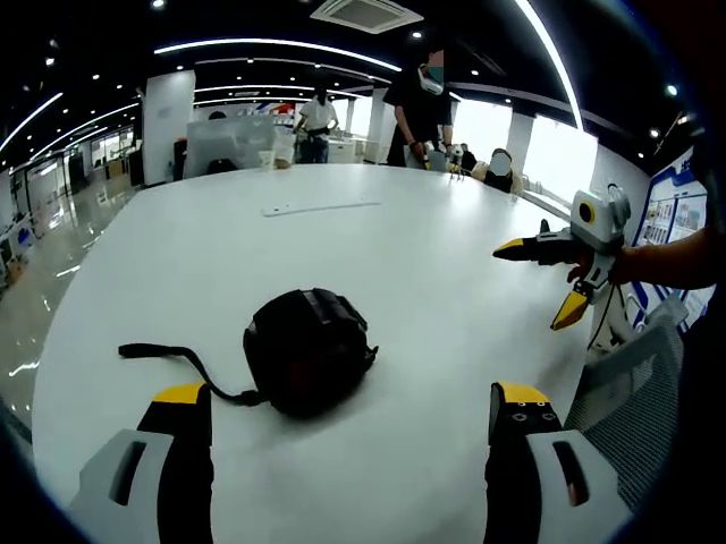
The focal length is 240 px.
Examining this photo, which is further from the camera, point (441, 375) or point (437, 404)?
point (441, 375)

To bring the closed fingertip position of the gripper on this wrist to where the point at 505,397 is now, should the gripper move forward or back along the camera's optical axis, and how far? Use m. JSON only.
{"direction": "back", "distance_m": 0.031}

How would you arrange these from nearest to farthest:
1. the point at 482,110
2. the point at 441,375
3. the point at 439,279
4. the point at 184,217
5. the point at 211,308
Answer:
the point at 441,375 < the point at 211,308 < the point at 439,279 < the point at 184,217 < the point at 482,110

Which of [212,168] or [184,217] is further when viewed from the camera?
[212,168]

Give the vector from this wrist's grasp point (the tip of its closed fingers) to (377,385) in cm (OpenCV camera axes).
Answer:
(1.4, 4.1, 8.5)

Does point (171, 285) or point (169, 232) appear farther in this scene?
point (169, 232)

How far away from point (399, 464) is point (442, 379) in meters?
0.097

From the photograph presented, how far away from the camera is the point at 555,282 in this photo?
42.0cm

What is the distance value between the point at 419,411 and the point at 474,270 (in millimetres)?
301

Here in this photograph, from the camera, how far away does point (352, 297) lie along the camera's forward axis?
298mm

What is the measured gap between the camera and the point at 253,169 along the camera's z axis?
3.064 feet

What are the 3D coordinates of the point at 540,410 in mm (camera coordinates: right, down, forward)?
(73, 54, 64)

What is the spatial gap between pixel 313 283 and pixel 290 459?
0.707 feet

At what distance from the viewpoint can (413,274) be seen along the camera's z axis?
359 mm

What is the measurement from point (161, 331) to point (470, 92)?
22.668ft

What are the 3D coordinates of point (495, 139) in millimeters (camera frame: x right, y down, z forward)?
(3294, -3278, 4392)

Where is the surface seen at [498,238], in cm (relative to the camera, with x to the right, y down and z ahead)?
(38.8, -10.4, 57.7)

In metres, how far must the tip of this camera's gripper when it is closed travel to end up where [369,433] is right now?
0.082

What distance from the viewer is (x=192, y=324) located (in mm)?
219

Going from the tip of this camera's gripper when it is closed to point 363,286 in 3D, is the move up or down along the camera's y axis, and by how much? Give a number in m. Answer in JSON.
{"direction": "up", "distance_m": 0.045}

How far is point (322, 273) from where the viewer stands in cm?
33.1

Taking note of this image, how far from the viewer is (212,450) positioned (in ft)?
0.404

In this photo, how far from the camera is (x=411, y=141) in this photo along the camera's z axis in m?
1.380

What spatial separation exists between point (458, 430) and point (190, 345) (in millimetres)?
272

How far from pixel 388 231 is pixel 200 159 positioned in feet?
3.220

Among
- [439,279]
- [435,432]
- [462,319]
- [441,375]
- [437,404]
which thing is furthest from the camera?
[439,279]

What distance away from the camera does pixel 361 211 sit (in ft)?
1.878
